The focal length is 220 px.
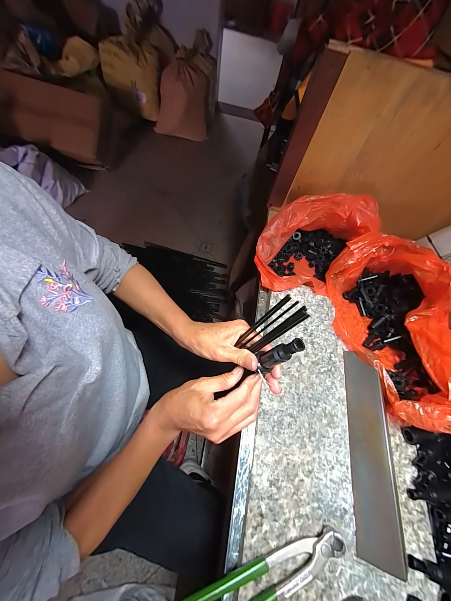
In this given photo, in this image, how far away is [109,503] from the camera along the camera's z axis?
0.254 m

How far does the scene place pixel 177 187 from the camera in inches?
82.69

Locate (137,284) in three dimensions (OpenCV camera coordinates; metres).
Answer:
(-0.140, -0.026, 0.353)

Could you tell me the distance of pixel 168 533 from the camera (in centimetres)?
38.9

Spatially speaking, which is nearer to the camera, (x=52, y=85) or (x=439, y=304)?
(x=439, y=304)

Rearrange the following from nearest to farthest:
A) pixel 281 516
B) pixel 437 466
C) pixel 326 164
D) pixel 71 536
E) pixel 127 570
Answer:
pixel 71 536, pixel 281 516, pixel 437 466, pixel 326 164, pixel 127 570

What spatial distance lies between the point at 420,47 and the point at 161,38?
1.920 m

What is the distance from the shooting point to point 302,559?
0.270m

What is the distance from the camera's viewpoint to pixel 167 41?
62.26 inches

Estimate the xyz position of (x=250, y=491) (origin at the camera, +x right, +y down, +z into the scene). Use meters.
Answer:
(0.033, 0.257, 0.297)

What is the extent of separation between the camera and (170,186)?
2.095 metres

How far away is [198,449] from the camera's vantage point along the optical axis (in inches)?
36.28

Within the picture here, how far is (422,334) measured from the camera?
14.05 inches

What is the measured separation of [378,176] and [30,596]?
79.1 centimetres

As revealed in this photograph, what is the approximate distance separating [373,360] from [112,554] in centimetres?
110.4

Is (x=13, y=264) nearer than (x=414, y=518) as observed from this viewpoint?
Yes

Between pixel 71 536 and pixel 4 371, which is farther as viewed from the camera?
pixel 71 536

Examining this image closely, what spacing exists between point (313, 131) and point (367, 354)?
427 millimetres

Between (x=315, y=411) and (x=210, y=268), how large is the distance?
1101 mm

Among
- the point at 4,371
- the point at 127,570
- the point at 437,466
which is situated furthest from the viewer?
the point at 127,570

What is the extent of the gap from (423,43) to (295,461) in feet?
2.732

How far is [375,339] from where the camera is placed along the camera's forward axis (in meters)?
0.417

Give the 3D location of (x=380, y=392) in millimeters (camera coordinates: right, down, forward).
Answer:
(243, 144, 347)
